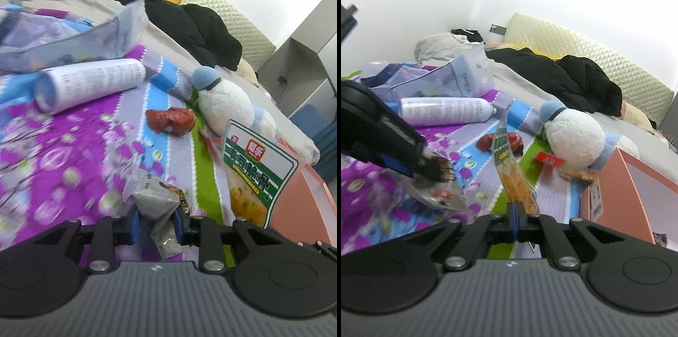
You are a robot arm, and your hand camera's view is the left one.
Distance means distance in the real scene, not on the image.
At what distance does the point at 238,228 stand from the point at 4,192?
0.572ft

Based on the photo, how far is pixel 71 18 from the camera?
0.977ft

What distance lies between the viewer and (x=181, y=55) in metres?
0.489

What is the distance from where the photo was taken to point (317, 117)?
1.474 metres

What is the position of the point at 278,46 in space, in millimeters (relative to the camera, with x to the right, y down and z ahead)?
(1223, -1311, 1557)

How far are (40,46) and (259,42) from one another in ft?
6.747

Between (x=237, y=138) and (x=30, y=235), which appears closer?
(x=30, y=235)

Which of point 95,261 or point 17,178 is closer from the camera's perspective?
point 95,261

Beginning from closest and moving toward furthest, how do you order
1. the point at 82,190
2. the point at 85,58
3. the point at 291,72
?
the point at 82,190 → the point at 85,58 → the point at 291,72

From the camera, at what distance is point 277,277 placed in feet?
0.164

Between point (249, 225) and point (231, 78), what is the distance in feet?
2.621

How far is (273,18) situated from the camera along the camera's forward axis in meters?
1.339

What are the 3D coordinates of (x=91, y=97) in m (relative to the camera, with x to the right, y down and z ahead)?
(-0.103, -0.096, 0.236)

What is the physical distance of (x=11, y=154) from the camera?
13.7 cm

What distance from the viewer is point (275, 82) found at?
1.879 m

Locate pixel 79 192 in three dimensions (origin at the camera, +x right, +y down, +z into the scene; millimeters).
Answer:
(-76, 21, 154)

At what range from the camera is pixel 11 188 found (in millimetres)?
124

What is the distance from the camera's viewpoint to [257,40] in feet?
4.882

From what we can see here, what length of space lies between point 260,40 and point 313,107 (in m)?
0.875

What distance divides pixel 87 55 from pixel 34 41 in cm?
11.4

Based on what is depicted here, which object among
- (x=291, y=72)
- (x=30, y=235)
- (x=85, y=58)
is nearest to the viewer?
(x=30, y=235)

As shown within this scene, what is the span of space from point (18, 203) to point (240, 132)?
0.725 ft

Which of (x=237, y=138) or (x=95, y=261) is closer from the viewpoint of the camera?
(x=95, y=261)
